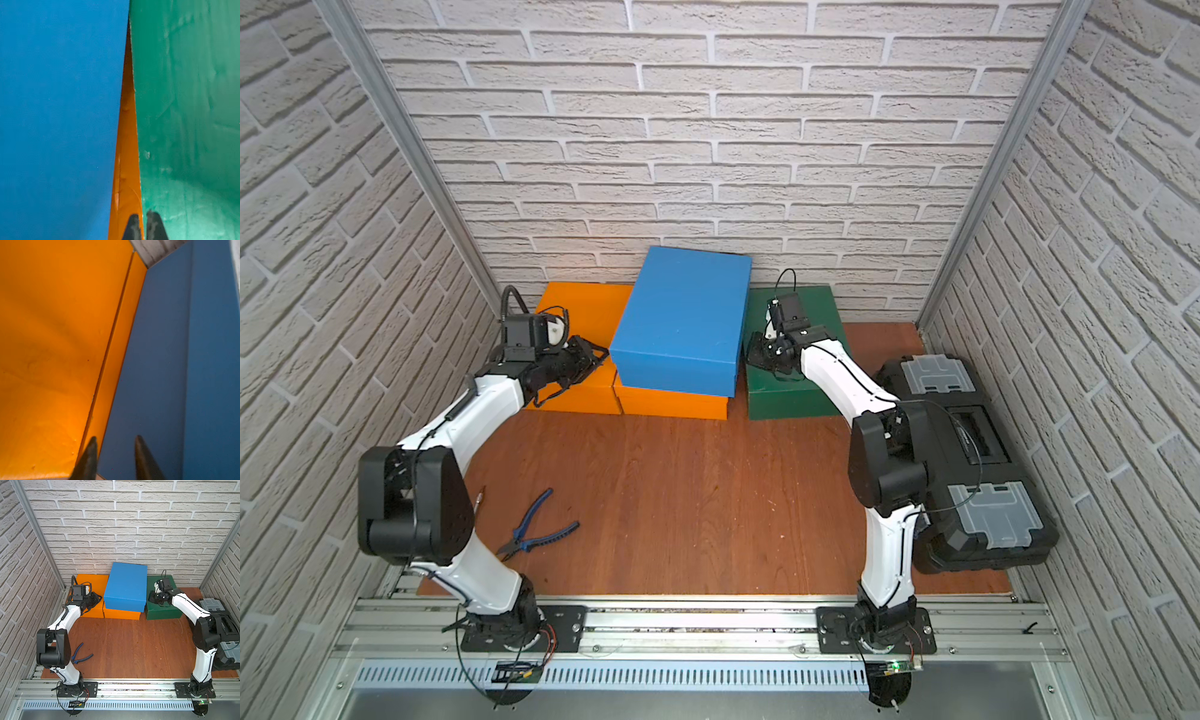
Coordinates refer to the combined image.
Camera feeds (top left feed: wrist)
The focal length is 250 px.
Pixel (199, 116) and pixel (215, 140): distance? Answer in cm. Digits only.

1.2

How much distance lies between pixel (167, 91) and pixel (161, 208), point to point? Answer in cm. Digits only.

5.6

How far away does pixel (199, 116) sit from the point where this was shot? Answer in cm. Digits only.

11.2

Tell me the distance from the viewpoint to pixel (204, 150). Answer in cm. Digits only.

11.3

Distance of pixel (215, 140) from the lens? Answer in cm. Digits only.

11.0

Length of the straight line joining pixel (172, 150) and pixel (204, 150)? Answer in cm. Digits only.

1.7

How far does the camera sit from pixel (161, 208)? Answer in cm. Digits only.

13.1

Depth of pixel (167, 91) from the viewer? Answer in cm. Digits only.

12.3

